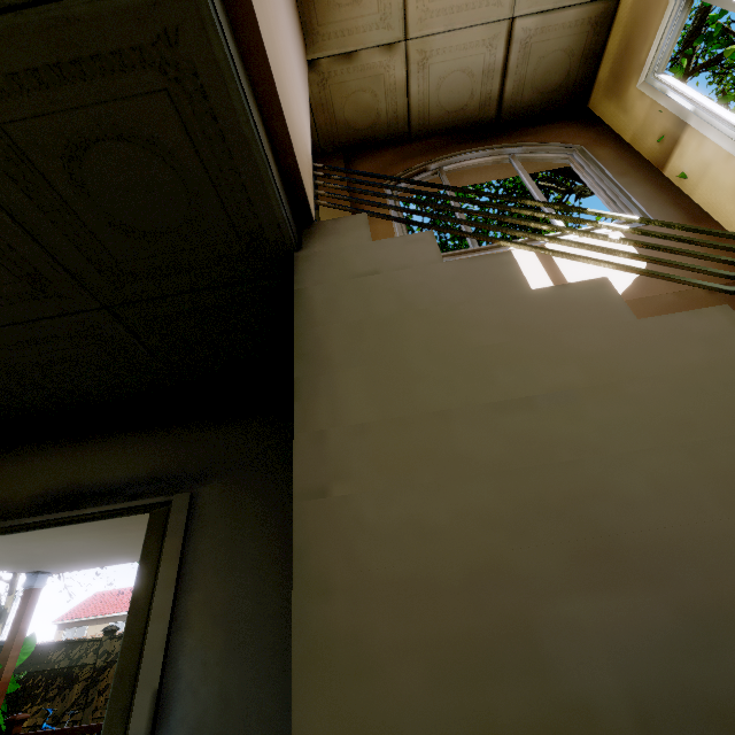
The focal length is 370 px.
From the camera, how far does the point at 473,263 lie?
4.81 ft

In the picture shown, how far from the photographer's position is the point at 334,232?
1704 mm

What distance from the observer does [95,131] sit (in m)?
1.20

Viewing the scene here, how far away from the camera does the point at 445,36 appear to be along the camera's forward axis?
345 centimetres

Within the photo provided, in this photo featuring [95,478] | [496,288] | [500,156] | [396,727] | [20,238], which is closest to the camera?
[396,727]

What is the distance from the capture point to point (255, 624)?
1729 millimetres

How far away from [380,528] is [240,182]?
130cm

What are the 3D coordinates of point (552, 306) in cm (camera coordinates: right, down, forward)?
(65, -22, 129)

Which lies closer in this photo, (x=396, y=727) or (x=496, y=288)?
(x=396, y=727)

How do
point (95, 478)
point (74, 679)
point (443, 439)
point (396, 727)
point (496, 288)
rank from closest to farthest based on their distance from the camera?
point (396, 727) → point (443, 439) → point (496, 288) → point (95, 478) → point (74, 679)

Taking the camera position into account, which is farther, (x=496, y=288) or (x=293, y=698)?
(x=496, y=288)

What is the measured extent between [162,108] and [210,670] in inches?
88.2

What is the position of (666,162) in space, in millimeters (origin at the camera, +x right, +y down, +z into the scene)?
(2579, -1767, 3168)

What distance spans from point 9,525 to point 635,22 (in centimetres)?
606

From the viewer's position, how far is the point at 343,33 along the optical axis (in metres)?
3.35

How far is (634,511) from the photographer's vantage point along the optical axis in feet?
2.95

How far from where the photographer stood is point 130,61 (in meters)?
1.07

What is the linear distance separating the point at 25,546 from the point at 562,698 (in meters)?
5.22

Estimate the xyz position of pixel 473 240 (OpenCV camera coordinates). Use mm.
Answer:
(901, -1076, 3117)

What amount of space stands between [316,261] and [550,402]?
1084 millimetres

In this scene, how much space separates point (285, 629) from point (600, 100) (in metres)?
5.35

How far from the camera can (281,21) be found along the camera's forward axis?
182 centimetres

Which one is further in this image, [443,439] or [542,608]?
[443,439]
